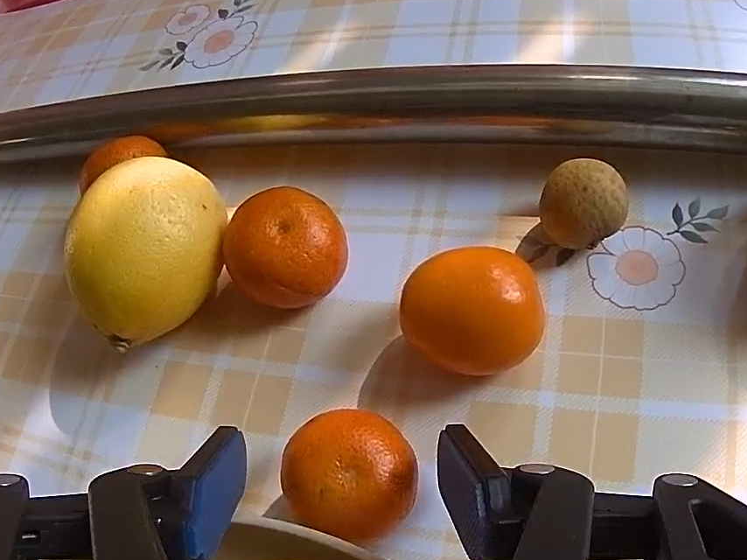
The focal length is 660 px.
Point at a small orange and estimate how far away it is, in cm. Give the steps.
Pixel: (285, 245)
Edge pixels: (235, 213), (336, 284)
Apparent size = √((336 − 235)² + (284 − 213)²) = 123 px
True size ≈ 3.8 cm
Distance = focal length × true size ÷ apparent size = 660 × 3.8 ÷ 123 = 20.4 cm
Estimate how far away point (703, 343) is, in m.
0.17
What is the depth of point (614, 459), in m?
0.16
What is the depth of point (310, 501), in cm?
15.6
